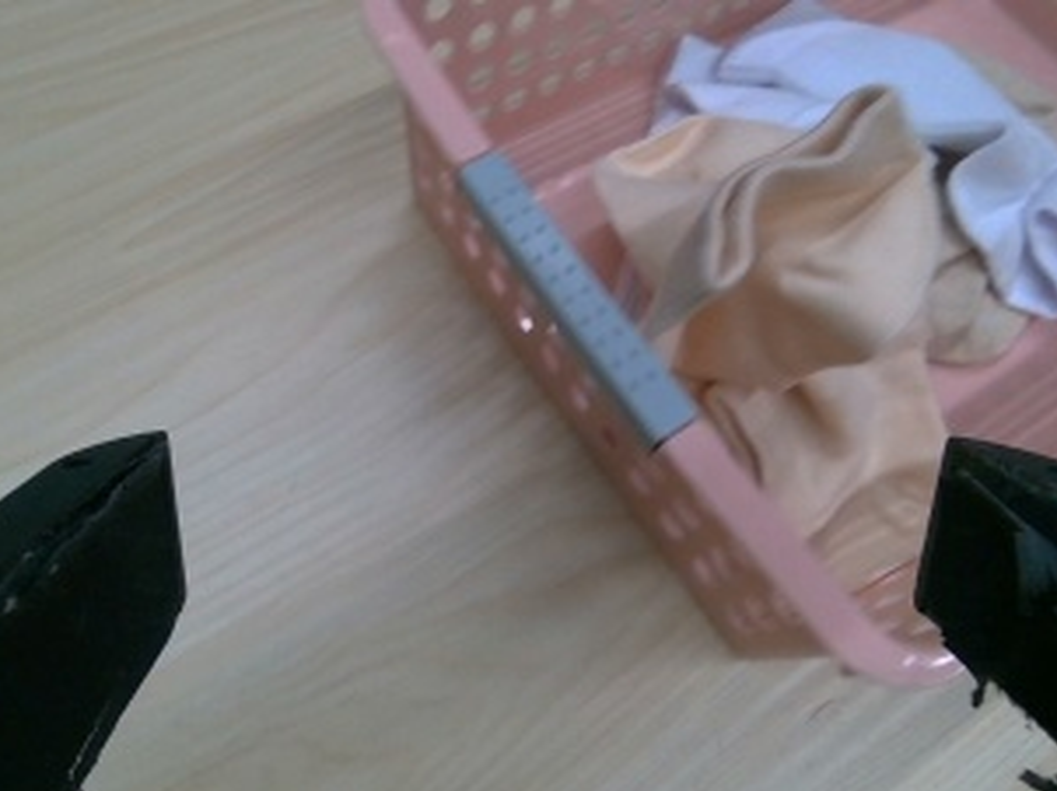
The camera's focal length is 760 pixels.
I need the width of the grey handle strip at pixel (631, 376).
Answer: 1.2 centimetres.
How far from the camera would you say the grey handle strip at pixel (631, 376) is?
Answer: 16.0 centimetres.
How long is the grey handle strip at pixel (631, 376) please?
Answer: 7.8 centimetres.
Quick one: depth of the basket at pixel (526, 78)?
Answer: 25.8 centimetres.
